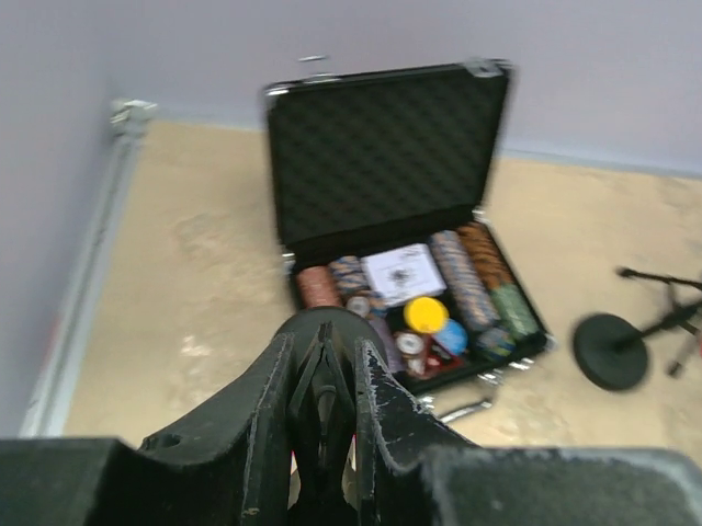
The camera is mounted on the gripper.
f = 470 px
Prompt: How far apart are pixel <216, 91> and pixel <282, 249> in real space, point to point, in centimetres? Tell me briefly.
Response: About 29.8 cm apart.

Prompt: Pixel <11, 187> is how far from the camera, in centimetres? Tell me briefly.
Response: Roughly 46.4 cm.

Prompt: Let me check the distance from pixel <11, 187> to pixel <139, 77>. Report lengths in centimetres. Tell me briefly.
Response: Around 29.7 cm.

